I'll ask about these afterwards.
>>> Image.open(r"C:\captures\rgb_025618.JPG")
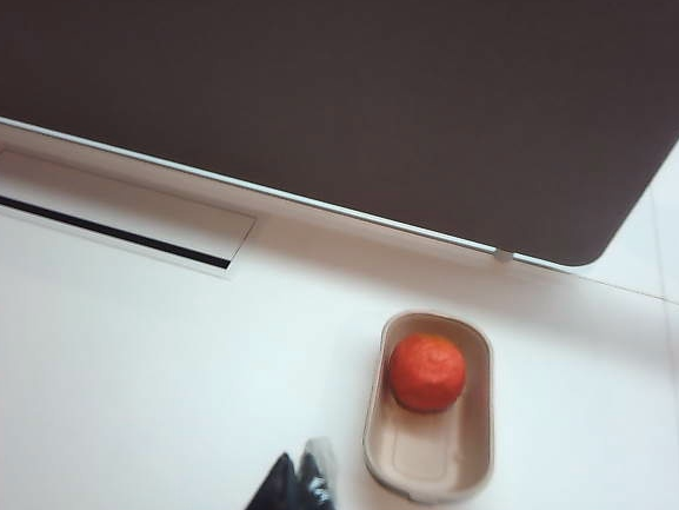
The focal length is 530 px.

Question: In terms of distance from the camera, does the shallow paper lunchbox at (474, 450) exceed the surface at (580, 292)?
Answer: No

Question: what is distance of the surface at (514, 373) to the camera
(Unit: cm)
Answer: 55.1

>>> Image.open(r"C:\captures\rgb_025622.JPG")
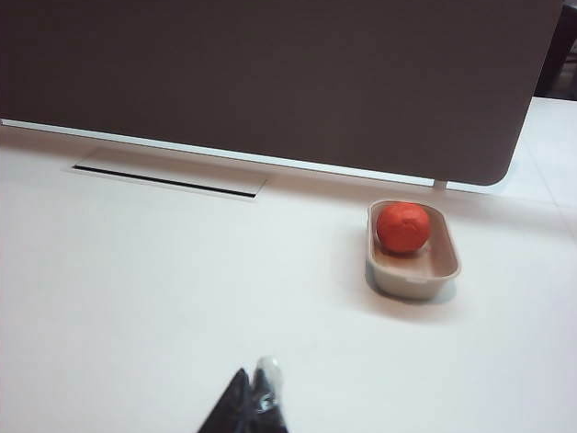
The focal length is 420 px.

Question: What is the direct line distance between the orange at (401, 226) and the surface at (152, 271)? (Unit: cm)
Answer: 34.1

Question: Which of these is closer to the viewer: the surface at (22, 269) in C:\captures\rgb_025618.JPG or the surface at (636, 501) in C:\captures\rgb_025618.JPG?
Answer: surface at (636, 501) in C:\captures\rgb_025618.JPG

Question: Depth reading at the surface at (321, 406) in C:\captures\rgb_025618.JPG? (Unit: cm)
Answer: 51.3

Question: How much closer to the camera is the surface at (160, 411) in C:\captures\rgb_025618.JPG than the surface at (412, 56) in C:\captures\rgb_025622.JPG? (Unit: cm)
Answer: 14.7

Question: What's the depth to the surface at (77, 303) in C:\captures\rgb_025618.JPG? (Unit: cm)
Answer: 56.6

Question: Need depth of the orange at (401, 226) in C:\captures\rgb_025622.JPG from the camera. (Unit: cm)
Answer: 56.3

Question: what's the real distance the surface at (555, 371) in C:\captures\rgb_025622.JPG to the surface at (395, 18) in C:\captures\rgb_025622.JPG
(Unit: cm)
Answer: 50.8

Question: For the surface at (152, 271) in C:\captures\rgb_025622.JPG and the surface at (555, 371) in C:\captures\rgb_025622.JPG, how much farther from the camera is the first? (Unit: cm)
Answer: 12.0

